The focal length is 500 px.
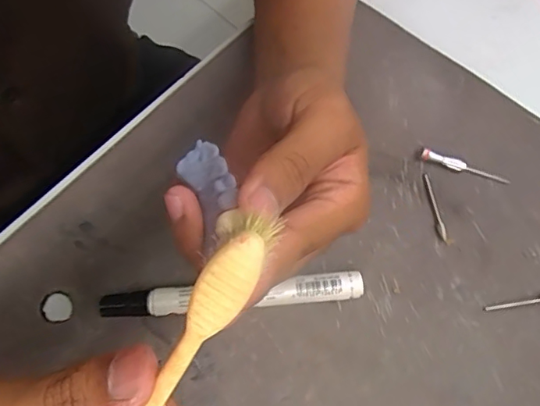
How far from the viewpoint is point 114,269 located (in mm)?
293

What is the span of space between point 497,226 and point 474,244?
21mm

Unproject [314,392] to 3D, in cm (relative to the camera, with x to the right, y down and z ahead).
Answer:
(2.4, 10.3, 27.3)

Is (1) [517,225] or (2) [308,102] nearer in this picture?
(2) [308,102]

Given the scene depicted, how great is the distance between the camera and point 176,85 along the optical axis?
13.40 inches

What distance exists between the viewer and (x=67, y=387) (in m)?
0.152

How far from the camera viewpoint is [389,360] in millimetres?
282

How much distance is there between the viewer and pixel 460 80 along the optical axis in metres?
0.343

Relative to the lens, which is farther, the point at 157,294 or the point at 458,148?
the point at 458,148

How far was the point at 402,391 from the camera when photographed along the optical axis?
0.276 metres

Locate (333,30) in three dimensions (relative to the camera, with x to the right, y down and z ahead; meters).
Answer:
(0.035, -0.095, 0.277)

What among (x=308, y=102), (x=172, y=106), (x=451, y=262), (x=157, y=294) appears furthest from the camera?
(x=172, y=106)

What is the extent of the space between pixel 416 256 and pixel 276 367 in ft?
0.350

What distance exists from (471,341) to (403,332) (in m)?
0.039

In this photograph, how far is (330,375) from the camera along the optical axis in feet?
0.909

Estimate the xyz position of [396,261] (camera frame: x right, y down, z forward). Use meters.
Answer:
(0.076, 0.035, 0.303)

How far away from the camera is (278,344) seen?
28.2cm

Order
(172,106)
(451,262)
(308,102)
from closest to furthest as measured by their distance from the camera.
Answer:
(308,102)
(451,262)
(172,106)

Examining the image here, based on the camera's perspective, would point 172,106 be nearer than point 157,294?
No

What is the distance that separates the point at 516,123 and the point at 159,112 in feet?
0.785

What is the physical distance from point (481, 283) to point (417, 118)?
0.377 feet

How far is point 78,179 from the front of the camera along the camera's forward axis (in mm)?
319
